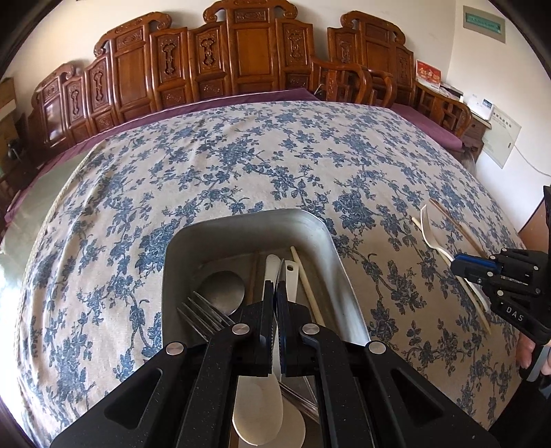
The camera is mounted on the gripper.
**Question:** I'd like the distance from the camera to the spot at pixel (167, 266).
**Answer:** 5.4 in

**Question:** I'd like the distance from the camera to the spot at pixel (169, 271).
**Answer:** 5.4 in

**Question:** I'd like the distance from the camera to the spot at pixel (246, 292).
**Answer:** 7.0 in

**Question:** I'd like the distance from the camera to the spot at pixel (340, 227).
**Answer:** 9.0 in

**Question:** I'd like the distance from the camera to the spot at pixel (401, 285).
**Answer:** 7.2 in

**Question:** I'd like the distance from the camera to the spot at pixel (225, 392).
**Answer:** 1.8 in

